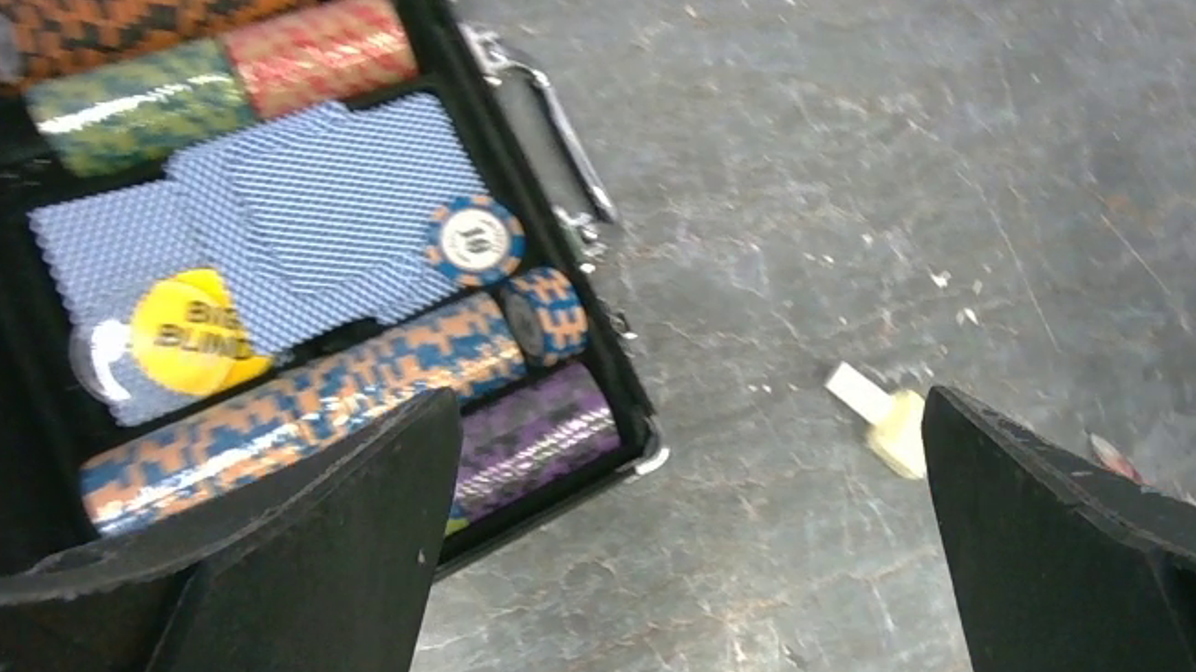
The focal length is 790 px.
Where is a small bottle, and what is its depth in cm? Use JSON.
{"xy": [892, 409], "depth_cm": 38.1}
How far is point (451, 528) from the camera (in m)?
0.30
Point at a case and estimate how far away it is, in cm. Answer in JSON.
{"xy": [13, 425], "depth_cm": 27.1}
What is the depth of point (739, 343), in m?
0.39
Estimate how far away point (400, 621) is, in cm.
11.7
